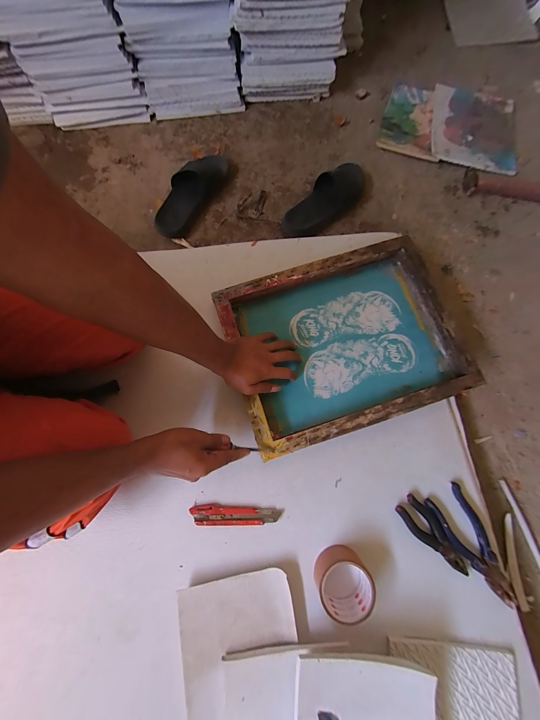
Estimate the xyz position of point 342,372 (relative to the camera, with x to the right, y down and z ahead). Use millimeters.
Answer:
(152, 27, 529)

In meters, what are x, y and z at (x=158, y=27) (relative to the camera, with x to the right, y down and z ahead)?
(-0.264, -0.786, 0.596)

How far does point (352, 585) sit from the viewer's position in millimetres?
439

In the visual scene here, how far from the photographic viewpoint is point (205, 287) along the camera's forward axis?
572 millimetres

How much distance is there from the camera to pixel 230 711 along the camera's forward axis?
373 mm

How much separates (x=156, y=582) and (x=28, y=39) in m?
1.17

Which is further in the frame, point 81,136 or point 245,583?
point 81,136

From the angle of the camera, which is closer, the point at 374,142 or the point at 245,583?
the point at 245,583

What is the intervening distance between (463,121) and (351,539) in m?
1.09

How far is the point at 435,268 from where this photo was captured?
2.157 ft

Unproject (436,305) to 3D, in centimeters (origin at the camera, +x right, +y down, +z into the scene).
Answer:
(33.4, -10.9, 50.6)

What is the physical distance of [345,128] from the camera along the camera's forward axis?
0.76m

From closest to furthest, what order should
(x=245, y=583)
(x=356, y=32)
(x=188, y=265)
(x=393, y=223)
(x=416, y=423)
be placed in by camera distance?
(x=245, y=583), (x=416, y=423), (x=188, y=265), (x=393, y=223), (x=356, y=32)

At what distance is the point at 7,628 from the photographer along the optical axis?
16.31 inches

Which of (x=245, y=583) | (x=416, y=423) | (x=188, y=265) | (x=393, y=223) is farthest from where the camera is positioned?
(x=393, y=223)

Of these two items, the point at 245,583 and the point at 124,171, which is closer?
the point at 245,583

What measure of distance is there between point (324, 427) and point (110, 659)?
50.8cm

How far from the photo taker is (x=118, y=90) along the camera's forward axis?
682mm

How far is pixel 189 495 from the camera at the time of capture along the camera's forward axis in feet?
1.54

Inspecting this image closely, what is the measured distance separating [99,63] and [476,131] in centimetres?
101.2

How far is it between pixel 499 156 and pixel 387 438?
2.705ft

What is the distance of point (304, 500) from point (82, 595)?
0.41 metres

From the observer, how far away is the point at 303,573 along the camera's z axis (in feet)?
1.42
